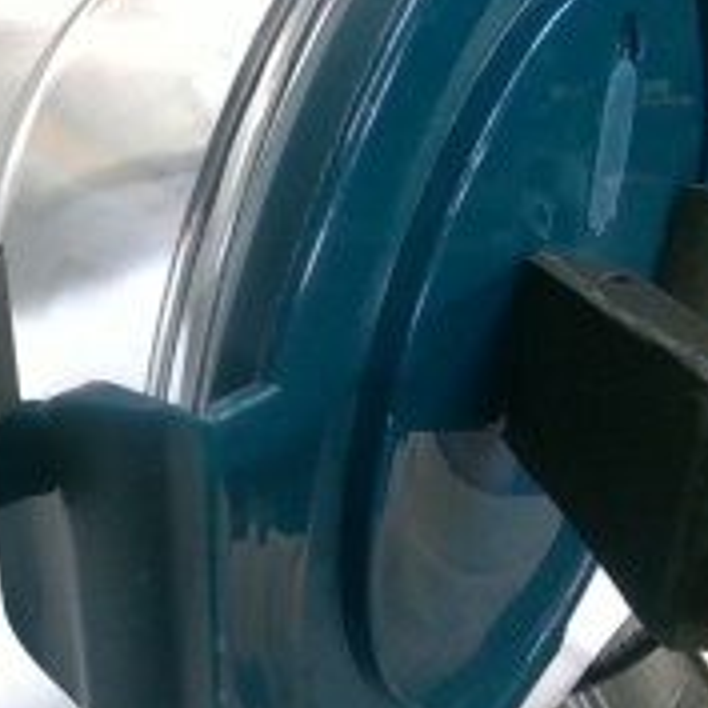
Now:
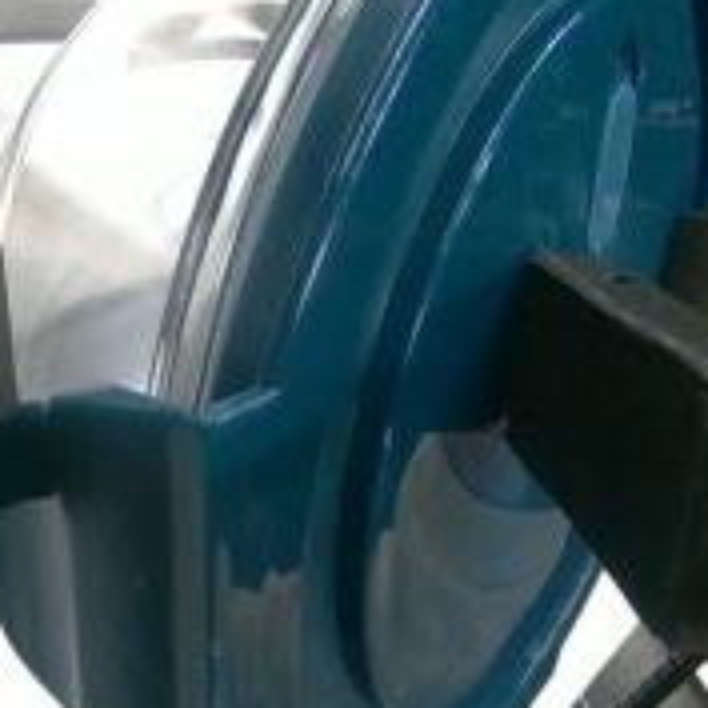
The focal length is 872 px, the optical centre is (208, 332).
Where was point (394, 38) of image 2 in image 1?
moved
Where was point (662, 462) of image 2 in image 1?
on the gripper
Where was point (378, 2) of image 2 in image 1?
moved
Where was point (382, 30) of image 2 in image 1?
moved
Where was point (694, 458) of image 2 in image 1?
on the gripper
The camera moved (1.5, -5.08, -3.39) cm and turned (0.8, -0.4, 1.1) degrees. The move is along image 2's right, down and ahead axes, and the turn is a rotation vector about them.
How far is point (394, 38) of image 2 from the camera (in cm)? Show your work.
Same point in image 1: it moved, so can't triangulate
Depth by eye ≈ 8.0 cm
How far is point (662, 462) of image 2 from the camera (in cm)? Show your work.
Same point in image 1: it moves with the camera, so can't triangulate
Depth by eye ≈ 8.0 cm
